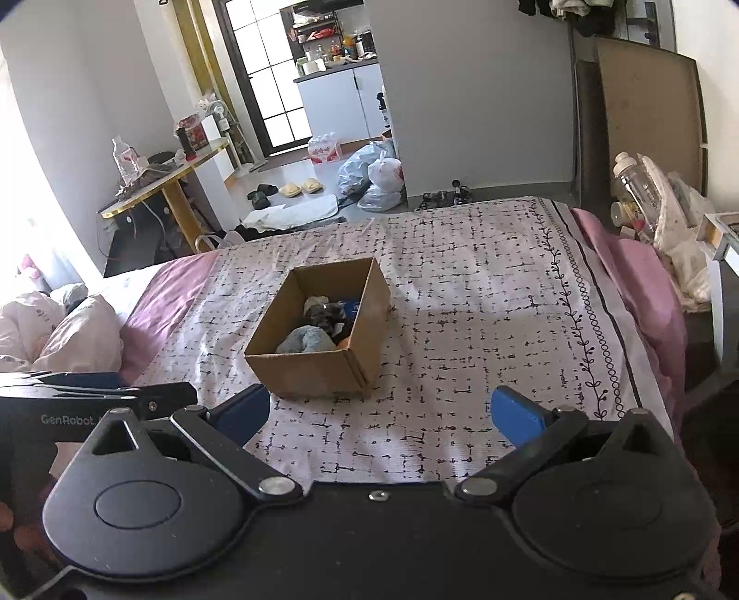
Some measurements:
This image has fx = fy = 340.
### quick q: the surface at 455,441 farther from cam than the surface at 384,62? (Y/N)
N

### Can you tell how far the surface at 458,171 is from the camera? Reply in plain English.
It's 5.3 ft away.

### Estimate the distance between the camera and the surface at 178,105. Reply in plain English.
About 4.8 ft.

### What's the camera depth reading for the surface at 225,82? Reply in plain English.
It's 8.7 ft away.

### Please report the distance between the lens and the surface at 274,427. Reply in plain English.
I'd say 1.5 ft.

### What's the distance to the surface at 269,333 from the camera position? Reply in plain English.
About 1.6 ft.

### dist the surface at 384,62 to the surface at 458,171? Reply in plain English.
It comes to 2.2 ft.

